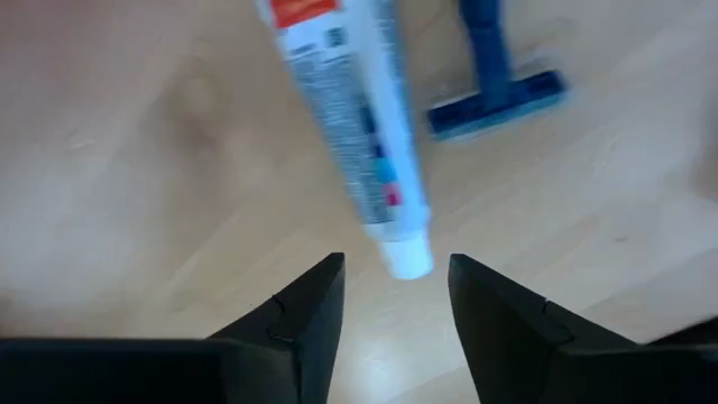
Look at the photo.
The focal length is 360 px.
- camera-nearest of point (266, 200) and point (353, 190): point (353, 190)
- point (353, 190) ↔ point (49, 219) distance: 13.3 centimeters
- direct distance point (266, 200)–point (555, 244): 11.8 centimeters
